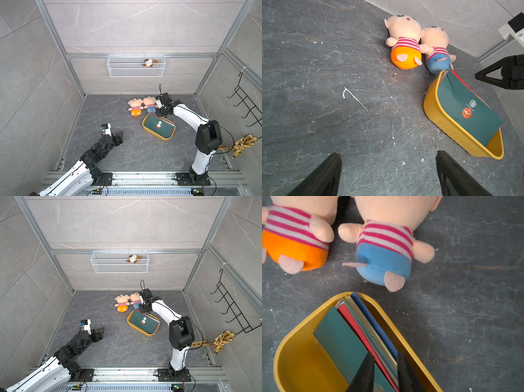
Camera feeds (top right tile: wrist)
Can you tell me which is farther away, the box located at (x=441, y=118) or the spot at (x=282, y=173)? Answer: box located at (x=441, y=118)
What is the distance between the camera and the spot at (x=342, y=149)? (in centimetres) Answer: 21.8
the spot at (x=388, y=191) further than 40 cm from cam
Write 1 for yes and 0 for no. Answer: 0
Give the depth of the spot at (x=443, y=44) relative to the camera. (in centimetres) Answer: 41.8
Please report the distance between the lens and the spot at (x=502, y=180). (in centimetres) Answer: 39.2
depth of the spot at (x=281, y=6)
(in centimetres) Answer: 27.0
